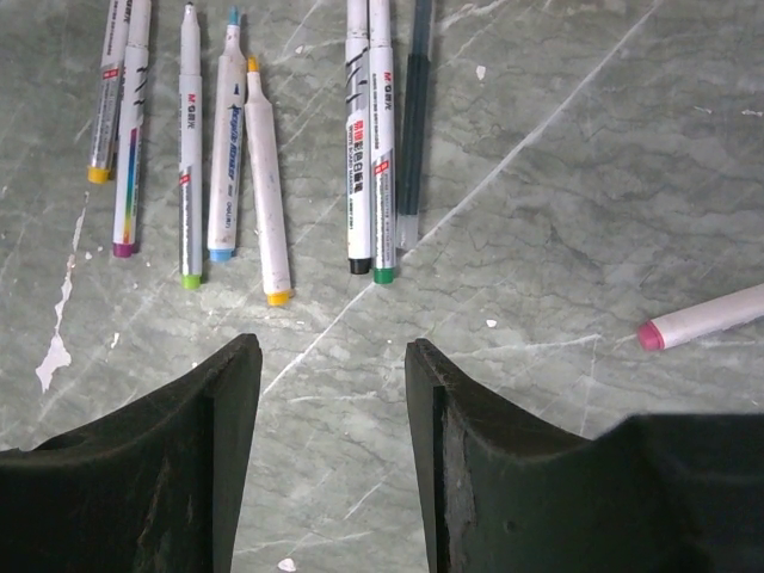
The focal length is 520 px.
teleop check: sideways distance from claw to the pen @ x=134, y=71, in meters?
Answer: Looks like 0.10 meters left.
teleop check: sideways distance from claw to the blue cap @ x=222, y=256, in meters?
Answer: Looks like 0.06 meters left.
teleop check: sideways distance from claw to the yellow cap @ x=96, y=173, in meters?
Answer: Looks like 0.12 meters left.
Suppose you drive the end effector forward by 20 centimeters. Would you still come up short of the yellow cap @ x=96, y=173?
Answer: no
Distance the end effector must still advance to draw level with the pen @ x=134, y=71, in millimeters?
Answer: The pen @ x=134, y=71: 145 millimeters.
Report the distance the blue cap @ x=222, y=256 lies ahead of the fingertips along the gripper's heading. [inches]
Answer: Around 3 inches forward.
